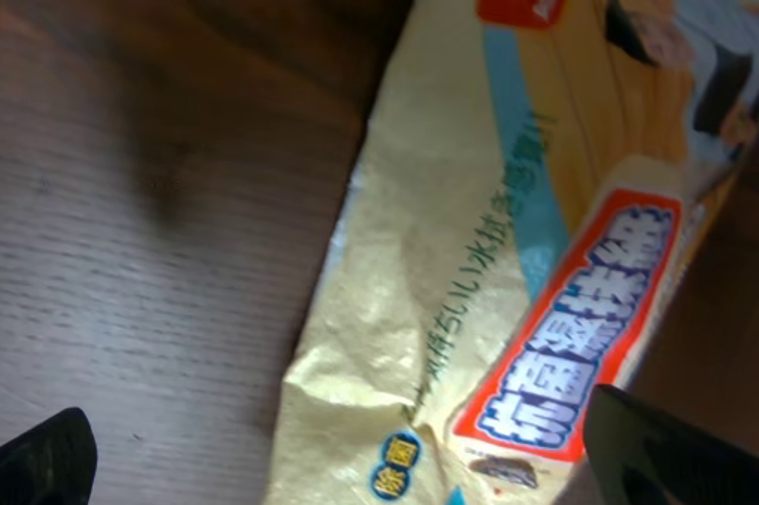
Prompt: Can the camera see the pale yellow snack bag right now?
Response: yes

